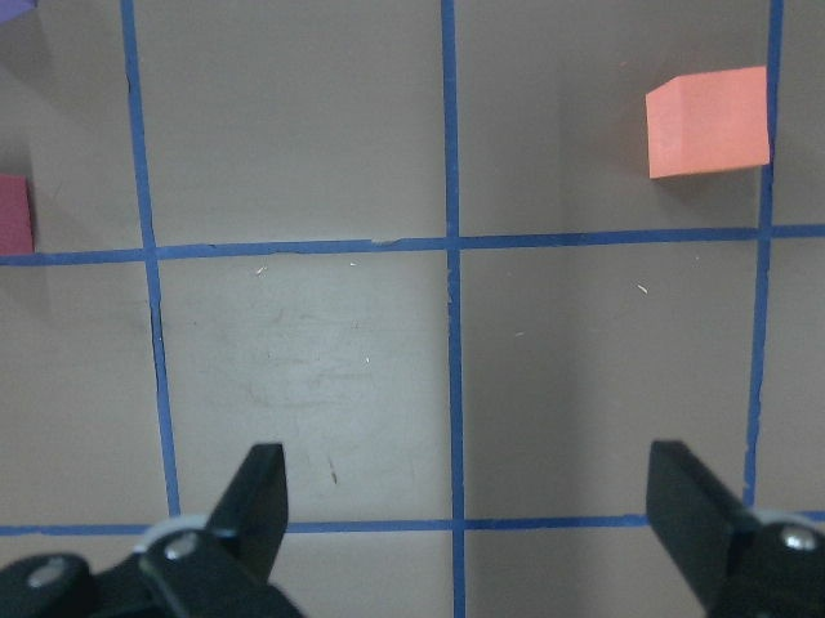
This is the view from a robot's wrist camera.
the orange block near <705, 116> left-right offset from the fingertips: 16.8 cm right
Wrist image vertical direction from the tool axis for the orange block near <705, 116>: up
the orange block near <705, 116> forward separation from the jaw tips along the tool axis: 26.8 cm
